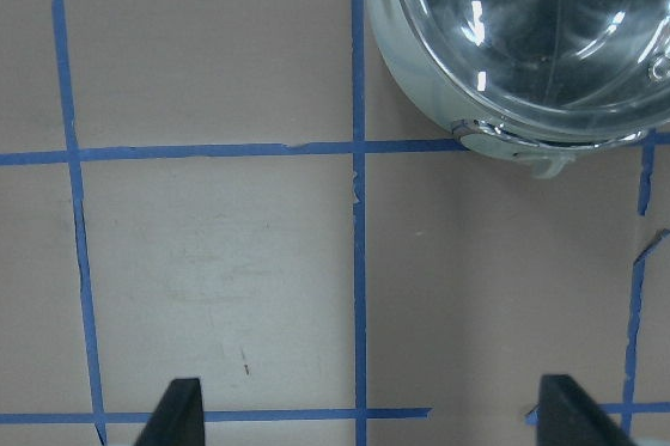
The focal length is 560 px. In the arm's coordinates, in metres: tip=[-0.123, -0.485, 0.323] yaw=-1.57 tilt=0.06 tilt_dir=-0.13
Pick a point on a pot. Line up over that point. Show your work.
Pot: pixel (536, 55)
Going straight down, the gripper lands at: (348, 245)
Error right in the image ≈ 0.137 m
Error up in the image ≈ 0.144 m
Image right, in the arm's axes = (cos(yaw), sin(yaw)) = (cos(-1.57), sin(-1.57)) = (0.001, -1.000)
Image up, in the arm's axes = (-sin(yaw), cos(yaw)) = (1.000, 0.001)
Move = error right × image right + error up × image up = 0.137 × (0.001, -1.000) + 0.144 × (1.000, 0.001) = (0.144, -0.137) m
New position = tip + move = (-0.123, -0.485) + (0.144, -0.137) = (0.021, -0.622) m
Length of the move = √(0.144² + (-0.137)²) = 0.199 m
Lined up to begin with (within 0.02 m)? 0.199 ≥ 0.02, so no
